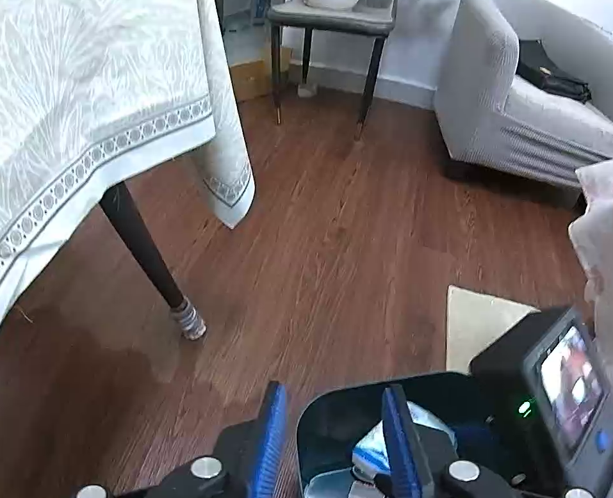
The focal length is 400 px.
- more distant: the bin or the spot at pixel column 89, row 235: The spot at pixel column 89, row 235.
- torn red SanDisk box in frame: No.
